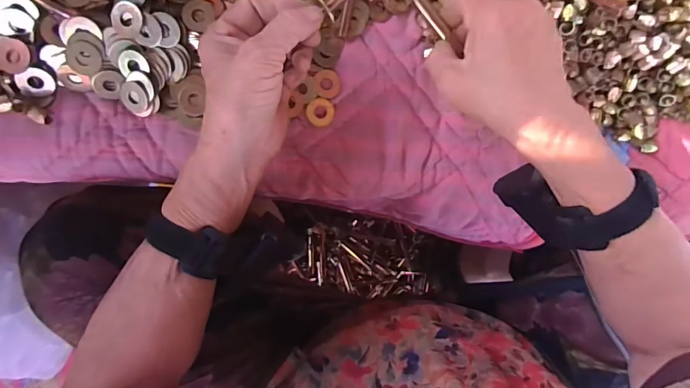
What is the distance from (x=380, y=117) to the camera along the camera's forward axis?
0.36m

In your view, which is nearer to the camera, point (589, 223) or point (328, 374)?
point (589, 223)

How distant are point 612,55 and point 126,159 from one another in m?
0.43

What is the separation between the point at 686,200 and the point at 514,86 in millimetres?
255

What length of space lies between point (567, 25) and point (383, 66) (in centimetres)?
16.0

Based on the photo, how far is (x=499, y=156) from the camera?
0.36m

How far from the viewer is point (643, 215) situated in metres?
0.27

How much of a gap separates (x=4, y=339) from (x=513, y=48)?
0.75 meters

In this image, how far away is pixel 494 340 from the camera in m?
0.40

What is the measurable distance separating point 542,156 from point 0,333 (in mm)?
729

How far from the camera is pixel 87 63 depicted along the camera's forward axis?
0.31 meters

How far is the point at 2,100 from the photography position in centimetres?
30.8

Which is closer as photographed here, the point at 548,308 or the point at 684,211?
the point at 684,211

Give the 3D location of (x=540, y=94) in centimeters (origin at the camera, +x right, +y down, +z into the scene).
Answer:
(12.6, -6.4, 26.3)

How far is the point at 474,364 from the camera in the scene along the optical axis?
0.34 metres

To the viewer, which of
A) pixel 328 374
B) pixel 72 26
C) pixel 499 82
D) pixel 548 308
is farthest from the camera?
pixel 548 308

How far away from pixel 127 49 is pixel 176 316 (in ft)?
0.67

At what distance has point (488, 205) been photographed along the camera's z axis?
15.12 inches

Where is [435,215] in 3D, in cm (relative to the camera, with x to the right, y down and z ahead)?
(8.9, 2.1, 40.0)

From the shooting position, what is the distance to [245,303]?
0.38 m

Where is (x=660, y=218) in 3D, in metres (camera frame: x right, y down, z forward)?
(0.211, 0.016, 0.272)

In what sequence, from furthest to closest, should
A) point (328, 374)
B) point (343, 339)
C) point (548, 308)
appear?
point (548, 308) > point (343, 339) > point (328, 374)

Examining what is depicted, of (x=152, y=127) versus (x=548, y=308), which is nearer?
(x=152, y=127)
